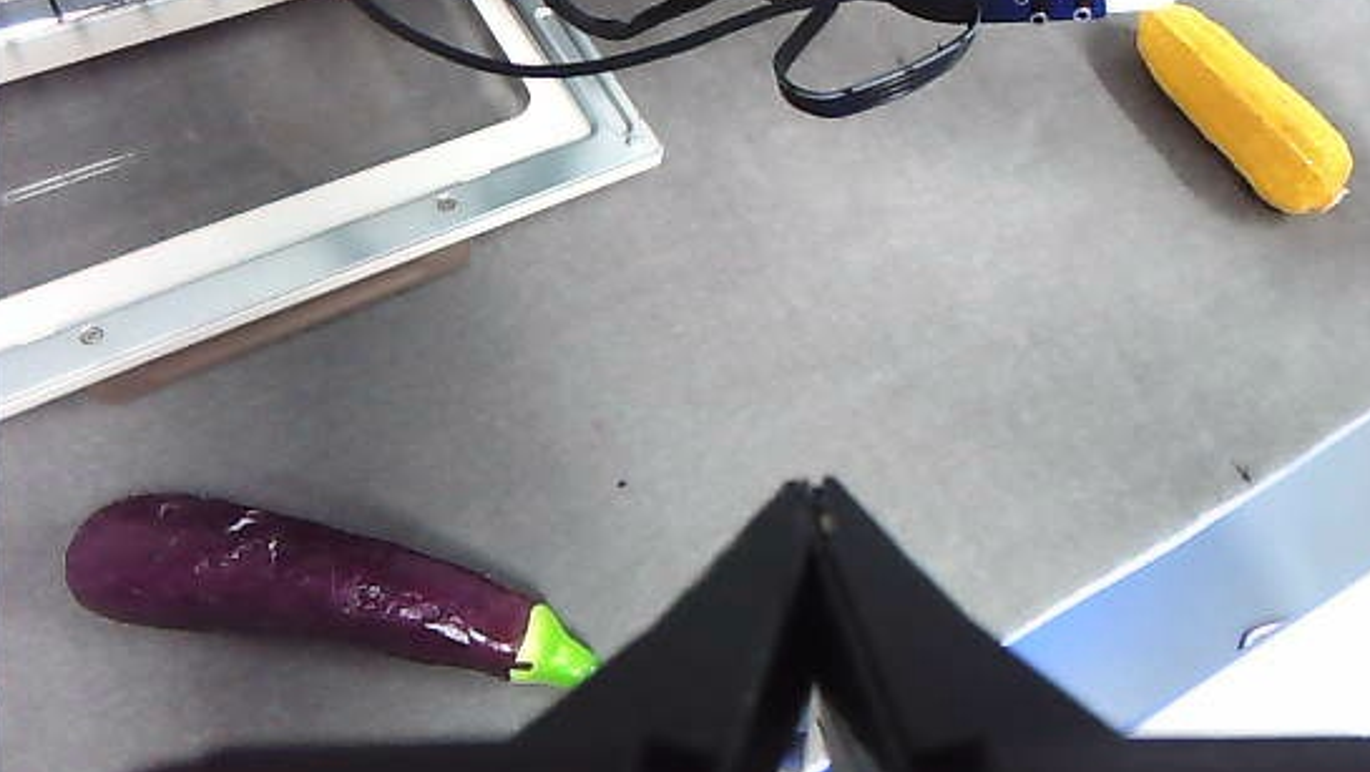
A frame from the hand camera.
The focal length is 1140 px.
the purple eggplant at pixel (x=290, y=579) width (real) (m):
0.03
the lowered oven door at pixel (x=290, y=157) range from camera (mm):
472
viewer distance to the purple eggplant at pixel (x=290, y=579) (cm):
37
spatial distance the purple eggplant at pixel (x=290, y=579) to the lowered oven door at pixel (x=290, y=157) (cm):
19
